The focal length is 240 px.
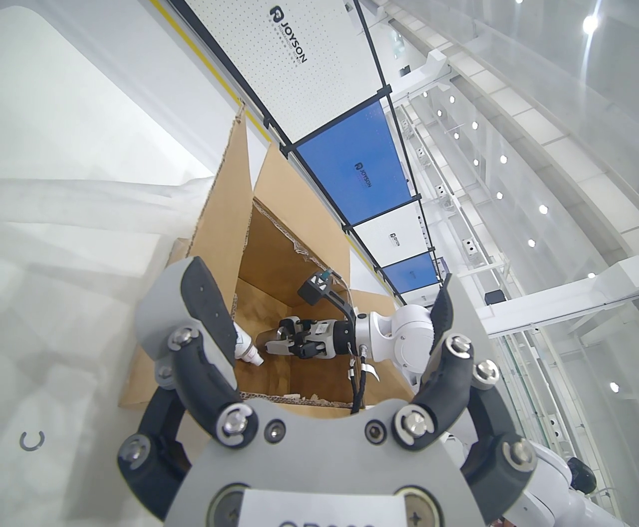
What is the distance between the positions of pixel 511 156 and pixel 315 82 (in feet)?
17.393

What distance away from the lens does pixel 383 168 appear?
270.6cm

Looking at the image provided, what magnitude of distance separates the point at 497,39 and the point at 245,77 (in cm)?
569.9

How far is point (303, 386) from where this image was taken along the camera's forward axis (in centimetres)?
46.3

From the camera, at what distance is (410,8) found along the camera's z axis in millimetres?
5796

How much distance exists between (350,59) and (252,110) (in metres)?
0.930

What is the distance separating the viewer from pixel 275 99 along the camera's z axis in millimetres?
2091

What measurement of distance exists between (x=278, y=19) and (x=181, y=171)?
6.663 ft

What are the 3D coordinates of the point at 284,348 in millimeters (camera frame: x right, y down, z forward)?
(-68, 142, 398)

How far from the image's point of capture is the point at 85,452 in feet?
0.665

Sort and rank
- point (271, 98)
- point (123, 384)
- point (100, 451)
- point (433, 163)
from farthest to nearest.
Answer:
1. point (433, 163)
2. point (271, 98)
3. point (123, 384)
4. point (100, 451)

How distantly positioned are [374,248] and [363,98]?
230.9 centimetres

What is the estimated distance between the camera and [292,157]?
102.97 inches

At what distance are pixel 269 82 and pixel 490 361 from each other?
253.2cm

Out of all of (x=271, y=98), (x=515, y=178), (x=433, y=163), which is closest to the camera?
(x=271, y=98)

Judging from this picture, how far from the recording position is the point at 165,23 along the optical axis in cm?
142.8

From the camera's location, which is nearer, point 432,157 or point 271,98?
point 271,98

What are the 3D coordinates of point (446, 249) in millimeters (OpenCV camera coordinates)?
(3204, -381, 6305)

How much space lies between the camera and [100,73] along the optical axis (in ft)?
1.081

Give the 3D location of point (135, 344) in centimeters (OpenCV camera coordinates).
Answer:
(-22.8, 9.7, 27.5)

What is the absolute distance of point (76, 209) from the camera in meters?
0.263

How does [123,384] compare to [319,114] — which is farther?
[319,114]

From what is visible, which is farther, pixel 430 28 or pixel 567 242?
pixel 430 28
